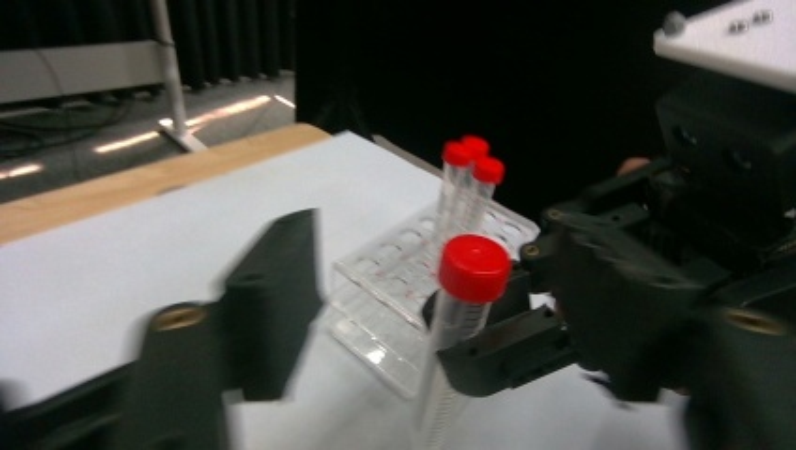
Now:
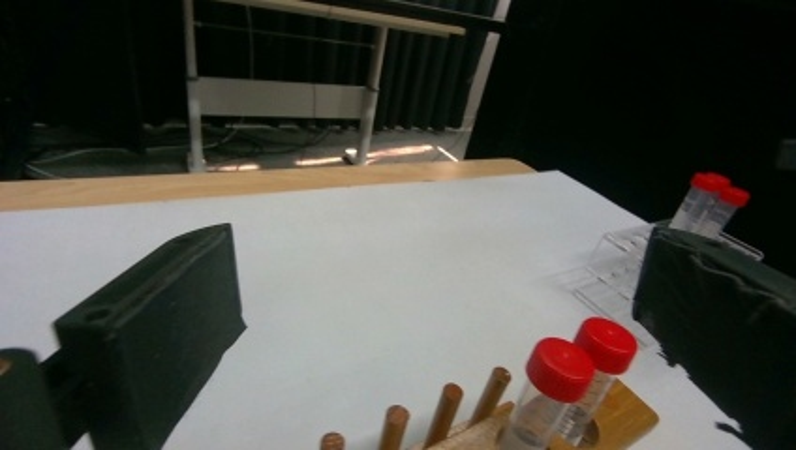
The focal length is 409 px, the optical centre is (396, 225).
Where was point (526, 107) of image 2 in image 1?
[345, 41]
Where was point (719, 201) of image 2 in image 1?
[475, 179]
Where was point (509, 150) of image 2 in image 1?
[340, 92]
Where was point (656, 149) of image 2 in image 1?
[473, 71]
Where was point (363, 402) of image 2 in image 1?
out of view
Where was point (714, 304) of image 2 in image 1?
on the gripper
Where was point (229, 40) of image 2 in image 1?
out of view
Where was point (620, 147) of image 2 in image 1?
[441, 73]
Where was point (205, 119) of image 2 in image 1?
out of view
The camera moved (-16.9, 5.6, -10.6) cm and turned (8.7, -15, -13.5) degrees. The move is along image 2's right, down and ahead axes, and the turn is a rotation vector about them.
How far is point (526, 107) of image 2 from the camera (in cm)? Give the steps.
Match in image 1: (345, 41)
Lens distortion: small
With the camera's turn undone = (345, 41) rotated by (-8.7, 15, 13.5) degrees = (487, 115)
Shift in x = 487 - 526 = -39 px
Pixels from centre = 487 - 396 = 91 px
Depth = (focal length · move right - pixels from centre · move ahead) / shift = (409 · (-16.9) - 91 · (-10.6)) / (-39) = (-6912.1 - (-964.6)) / (-39) = -5947.5 / (-39) = 152.5 cm
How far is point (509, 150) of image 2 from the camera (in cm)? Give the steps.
Match in image 1: (340, 92)
Lens distortion: small
With the camera's turn undone = (340, 92) rotated by (-8.7, 15, 13.5) degrees = (472, 160)
Shift in x = 472 - 509 = -37 px
Pixels from centre = 472 - 396 = 76 px
Depth = (focal length · move right - pixels from centre · move ahead) / shift = (409 · (-16.9) - 76 · (-10.6)) / (-37) = (-6912.1 - (-805.6)) / (-37) = -6106.5 / (-37) = 165.0 cm
